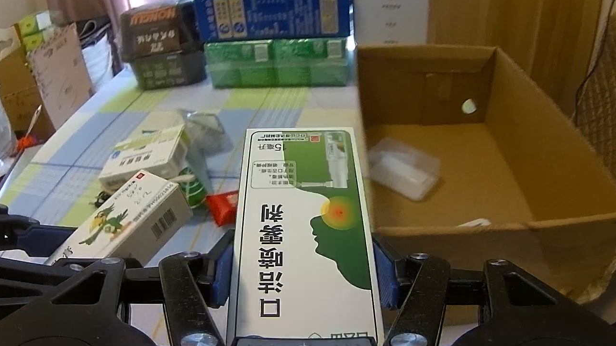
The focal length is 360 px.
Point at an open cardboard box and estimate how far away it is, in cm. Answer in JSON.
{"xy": [558, 225], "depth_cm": 18.3}
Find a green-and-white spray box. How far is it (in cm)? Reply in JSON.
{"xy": [305, 225], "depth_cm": 12.1}
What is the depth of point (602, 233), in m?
0.185
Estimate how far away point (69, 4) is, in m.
1.543
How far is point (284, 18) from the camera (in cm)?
56.8
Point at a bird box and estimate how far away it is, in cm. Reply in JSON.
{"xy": [132, 222], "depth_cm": 18.0}
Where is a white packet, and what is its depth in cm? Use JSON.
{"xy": [405, 170], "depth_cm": 40.3}
